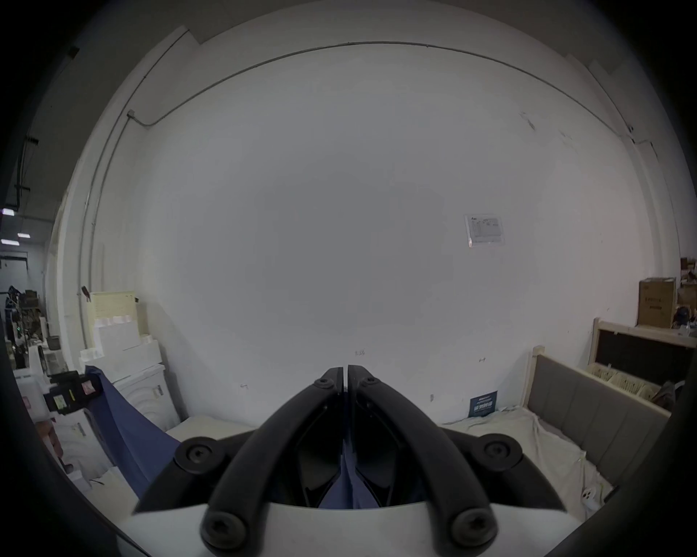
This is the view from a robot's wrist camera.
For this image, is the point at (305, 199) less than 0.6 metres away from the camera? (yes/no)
No.
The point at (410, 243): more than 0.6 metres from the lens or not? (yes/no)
Yes.
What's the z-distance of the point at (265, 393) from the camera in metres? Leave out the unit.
0.928
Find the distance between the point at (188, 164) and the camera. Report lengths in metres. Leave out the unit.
1.010
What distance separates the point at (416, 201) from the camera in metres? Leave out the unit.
0.895
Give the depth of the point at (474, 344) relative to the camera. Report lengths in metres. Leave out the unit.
0.853
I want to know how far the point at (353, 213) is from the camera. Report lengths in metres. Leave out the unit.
0.913
